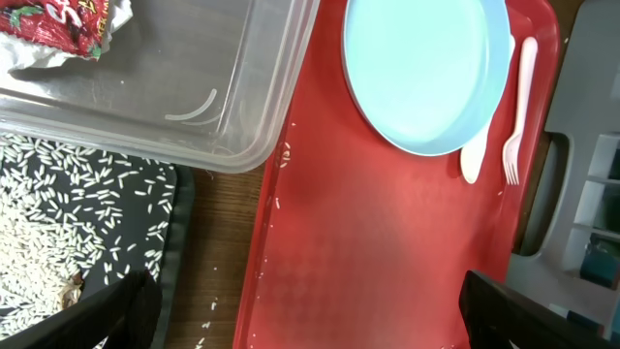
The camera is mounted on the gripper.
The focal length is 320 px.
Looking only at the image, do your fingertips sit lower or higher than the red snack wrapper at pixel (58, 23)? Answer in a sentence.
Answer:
The fingertips are lower in the image.
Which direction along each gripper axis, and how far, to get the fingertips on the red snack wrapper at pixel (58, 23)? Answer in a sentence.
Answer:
Relative to the jaws and in their own frame, the red snack wrapper at pixel (58, 23) is 12.6 centimetres to the left, 7.2 centimetres up and 10.3 centimetres forward.
